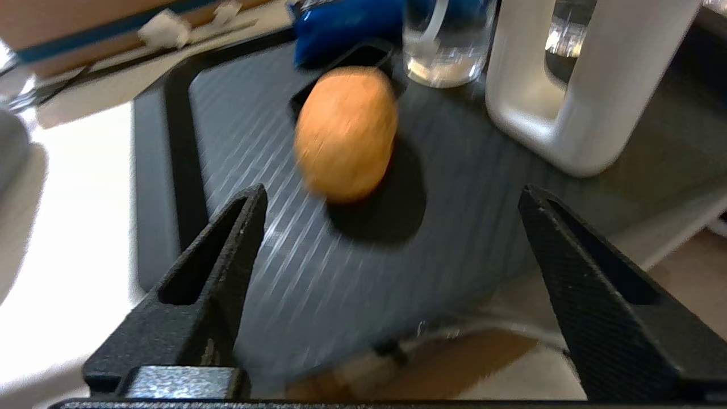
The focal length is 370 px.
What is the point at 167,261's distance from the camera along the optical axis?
202 mm

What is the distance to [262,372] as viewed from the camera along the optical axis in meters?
0.185

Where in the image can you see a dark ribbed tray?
(272, 238)

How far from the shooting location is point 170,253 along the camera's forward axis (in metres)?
0.204

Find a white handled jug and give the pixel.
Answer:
(584, 85)

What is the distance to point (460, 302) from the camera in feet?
0.643

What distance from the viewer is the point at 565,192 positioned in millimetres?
228

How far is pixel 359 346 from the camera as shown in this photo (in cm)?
18.6

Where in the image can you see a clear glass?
(445, 48)
